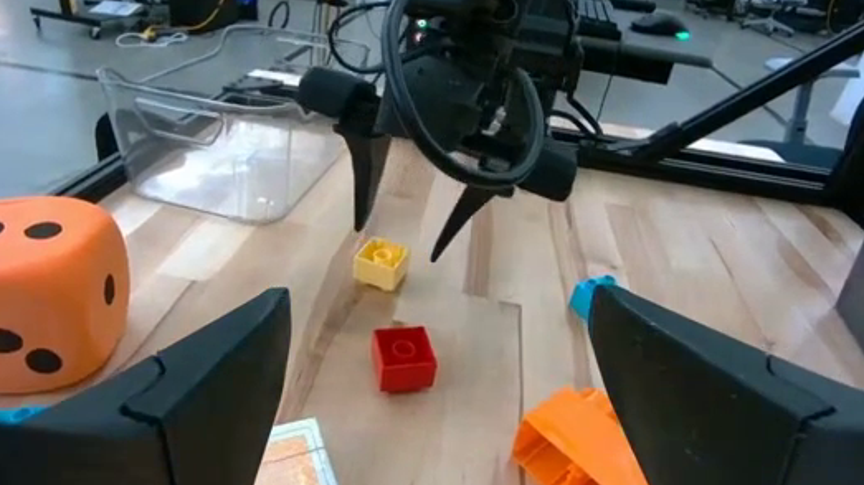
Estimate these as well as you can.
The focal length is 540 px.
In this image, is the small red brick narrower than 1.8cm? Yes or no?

No.

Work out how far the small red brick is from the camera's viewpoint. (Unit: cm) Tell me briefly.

The depth is 30cm.

